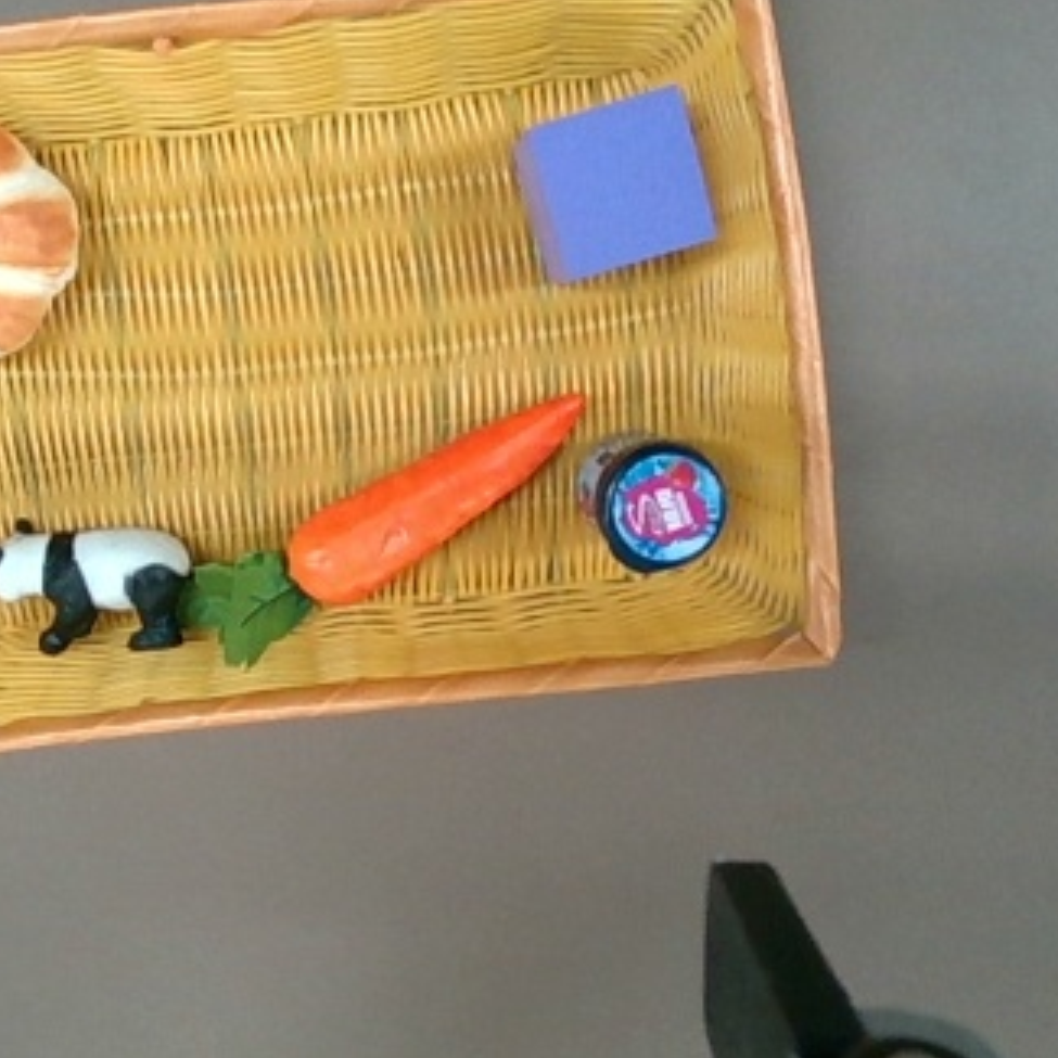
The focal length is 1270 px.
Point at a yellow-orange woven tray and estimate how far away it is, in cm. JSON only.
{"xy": [314, 297], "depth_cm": 54.7}
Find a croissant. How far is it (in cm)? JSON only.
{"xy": [1, 216], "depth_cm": 49.6}
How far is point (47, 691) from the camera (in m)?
0.531
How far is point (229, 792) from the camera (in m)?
0.574
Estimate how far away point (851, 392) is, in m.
0.554
